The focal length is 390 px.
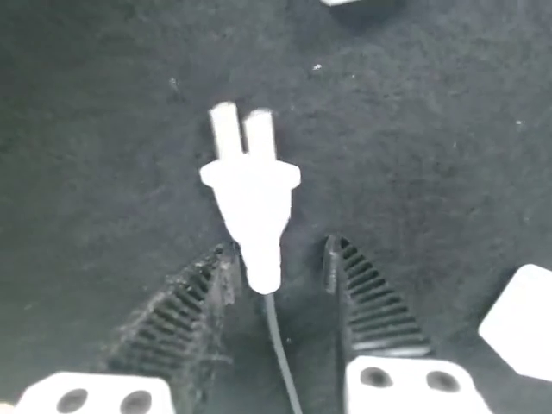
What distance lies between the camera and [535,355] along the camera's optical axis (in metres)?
0.121

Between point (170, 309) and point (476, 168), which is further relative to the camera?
point (476, 168)

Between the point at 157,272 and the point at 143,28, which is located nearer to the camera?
the point at 143,28

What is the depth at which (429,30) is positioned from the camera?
4.01 inches

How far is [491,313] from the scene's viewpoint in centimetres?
13.4

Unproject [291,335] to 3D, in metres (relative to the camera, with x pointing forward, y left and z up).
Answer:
(0.130, -0.007, -0.045)

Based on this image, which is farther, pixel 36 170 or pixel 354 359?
pixel 36 170

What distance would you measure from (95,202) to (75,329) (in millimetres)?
43

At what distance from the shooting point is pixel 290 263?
121 mm

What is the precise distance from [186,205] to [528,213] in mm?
106

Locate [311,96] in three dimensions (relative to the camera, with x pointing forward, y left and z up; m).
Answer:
(0.104, -0.011, 0.028)

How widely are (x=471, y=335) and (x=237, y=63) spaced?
0.121 metres

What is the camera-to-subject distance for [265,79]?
0.333ft

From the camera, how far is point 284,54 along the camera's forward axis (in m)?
0.100

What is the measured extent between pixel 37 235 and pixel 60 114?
3.5 cm

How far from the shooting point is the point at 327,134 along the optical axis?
108 millimetres

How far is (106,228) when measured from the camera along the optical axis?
0.364 ft

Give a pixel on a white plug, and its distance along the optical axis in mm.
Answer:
(253, 195), 102 mm
